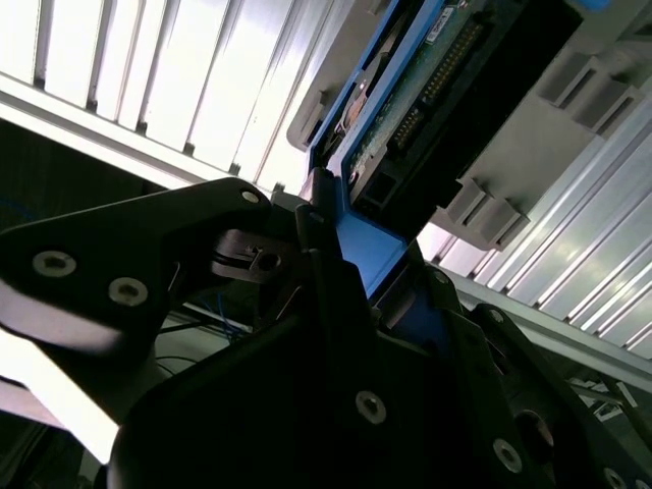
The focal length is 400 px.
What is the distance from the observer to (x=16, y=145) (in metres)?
1.200

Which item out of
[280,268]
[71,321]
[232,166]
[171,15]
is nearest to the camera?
[71,321]

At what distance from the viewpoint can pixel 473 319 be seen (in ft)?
0.399

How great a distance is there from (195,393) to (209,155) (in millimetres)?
296

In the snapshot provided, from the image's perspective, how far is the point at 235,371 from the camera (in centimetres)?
6.9

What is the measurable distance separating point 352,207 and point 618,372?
468 millimetres

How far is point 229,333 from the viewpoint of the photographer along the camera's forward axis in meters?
1.253

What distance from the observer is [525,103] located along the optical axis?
11.62 inches

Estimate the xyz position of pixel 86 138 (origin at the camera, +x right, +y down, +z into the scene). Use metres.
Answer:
(-0.195, -0.085, 0.326)

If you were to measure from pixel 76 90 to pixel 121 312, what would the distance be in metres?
0.318

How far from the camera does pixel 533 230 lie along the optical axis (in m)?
0.356

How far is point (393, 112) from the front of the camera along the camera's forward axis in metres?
0.127

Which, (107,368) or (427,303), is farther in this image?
(427,303)

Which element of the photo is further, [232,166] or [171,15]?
[232,166]

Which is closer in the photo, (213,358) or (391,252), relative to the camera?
(213,358)

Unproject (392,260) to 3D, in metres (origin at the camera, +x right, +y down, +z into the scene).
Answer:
(0.022, 0.006, 0.131)

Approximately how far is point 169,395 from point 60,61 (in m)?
0.335

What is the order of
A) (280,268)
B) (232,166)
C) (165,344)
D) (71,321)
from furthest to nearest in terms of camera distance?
(165,344) → (232,166) → (280,268) → (71,321)

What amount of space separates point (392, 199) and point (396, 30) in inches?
4.21

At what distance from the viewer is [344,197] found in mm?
133

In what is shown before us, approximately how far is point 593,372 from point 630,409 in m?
0.165

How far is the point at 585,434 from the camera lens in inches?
3.41

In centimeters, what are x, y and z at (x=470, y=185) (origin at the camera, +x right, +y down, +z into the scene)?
(11.6, -4.5, 32.2)
